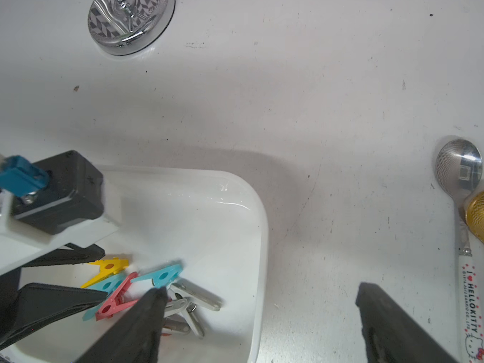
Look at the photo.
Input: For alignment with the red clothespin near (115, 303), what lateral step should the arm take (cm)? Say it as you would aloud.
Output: left by fourteen centimetres
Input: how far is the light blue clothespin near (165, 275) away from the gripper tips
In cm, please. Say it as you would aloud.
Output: nineteen centimetres
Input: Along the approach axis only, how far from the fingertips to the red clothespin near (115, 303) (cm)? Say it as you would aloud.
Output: ten centimetres
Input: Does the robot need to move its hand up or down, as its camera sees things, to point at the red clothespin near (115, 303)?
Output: down
